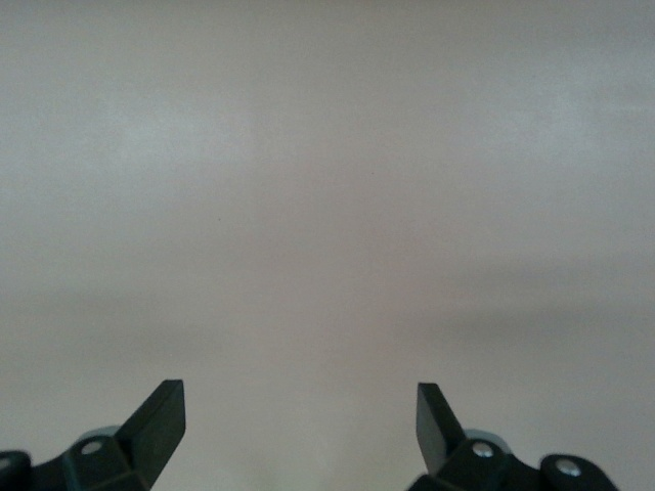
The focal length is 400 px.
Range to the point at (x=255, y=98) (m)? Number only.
0.530
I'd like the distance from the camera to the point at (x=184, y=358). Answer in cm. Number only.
59.7
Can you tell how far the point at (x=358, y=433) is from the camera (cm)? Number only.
60.3
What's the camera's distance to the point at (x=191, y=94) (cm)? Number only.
53.2
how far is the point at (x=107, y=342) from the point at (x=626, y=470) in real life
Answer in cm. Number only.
80.4
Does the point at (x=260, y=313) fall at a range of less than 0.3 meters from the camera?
no
